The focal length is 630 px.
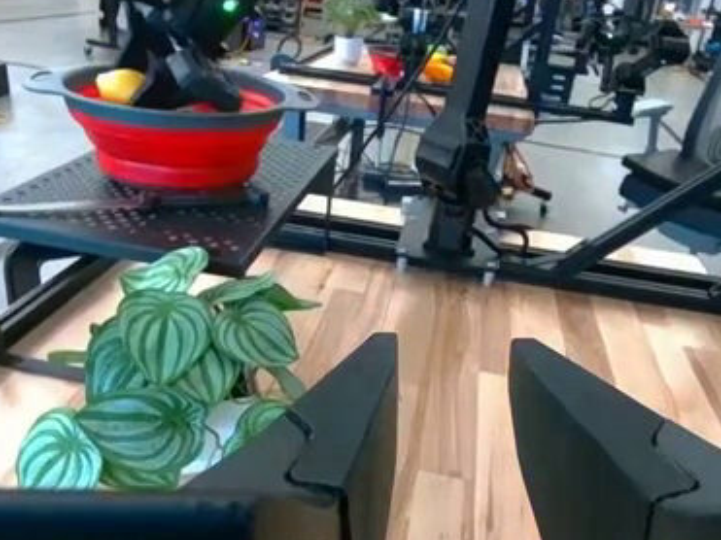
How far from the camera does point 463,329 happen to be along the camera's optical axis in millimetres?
659

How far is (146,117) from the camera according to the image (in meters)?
0.481

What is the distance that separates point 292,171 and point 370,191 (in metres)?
2.260

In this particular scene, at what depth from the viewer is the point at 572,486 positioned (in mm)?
76

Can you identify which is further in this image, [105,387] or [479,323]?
[479,323]

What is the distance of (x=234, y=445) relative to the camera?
372mm

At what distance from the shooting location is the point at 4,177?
3.214 metres

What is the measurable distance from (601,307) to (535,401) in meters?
0.692

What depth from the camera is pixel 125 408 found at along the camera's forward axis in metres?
0.372

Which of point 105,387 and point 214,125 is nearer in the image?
point 105,387

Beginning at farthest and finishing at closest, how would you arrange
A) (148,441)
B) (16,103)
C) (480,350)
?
(16,103) > (480,350) > (148,441)

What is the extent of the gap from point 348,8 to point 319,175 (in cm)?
162.5

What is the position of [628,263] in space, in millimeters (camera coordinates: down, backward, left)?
(-9, -803, -351)

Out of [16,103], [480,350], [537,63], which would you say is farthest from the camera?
[16,103]

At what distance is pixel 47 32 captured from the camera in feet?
16.803

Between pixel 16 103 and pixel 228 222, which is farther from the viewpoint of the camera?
pixel 16 103

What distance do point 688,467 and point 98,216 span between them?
0.494 meters

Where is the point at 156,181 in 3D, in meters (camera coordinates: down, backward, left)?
(-0.072, -0.526, 0.166)

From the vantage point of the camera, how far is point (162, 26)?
50.9 centimetres

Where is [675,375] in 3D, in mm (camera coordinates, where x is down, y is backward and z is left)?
(107, -613, -316)

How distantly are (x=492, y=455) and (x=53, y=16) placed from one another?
5.865 m

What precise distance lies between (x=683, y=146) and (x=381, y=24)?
4.828 feet

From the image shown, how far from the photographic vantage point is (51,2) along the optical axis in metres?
5.394
